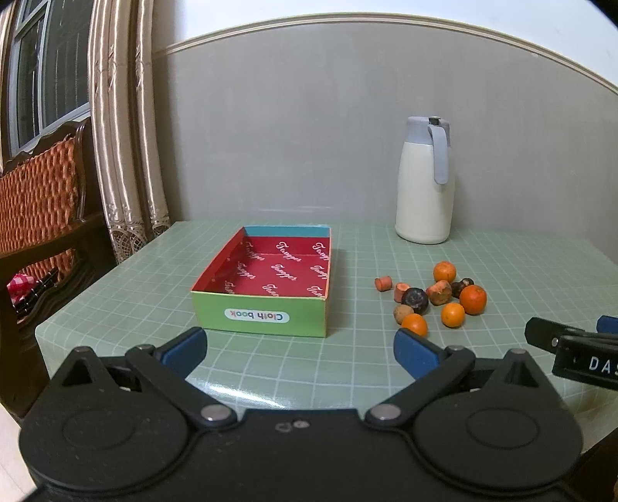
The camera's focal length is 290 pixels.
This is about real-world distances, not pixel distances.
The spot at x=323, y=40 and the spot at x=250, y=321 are 66.3 cm apart.
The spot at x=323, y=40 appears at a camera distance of 55.3 cm.
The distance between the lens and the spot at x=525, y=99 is 49.4 cm.
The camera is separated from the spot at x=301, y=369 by 29.0 cm.
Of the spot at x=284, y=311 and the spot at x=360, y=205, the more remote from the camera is the spot at x=360, y=205.
